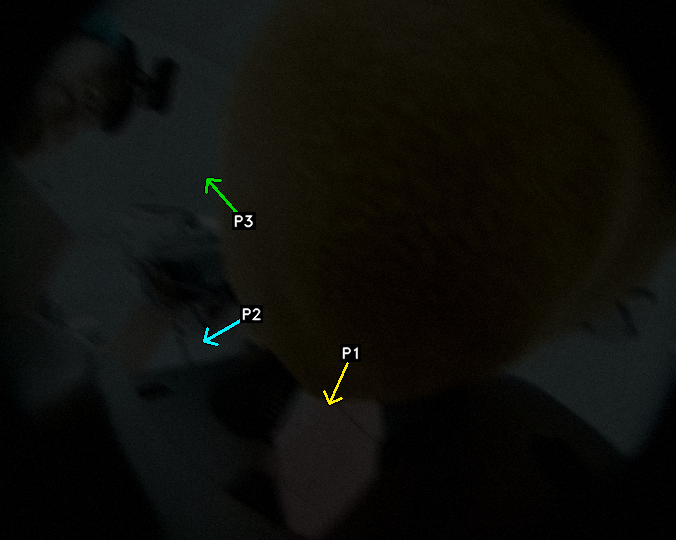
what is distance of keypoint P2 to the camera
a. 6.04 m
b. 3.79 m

b

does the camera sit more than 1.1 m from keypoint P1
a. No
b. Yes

a

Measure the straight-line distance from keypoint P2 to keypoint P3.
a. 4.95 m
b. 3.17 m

a

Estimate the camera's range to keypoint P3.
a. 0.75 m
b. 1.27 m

b

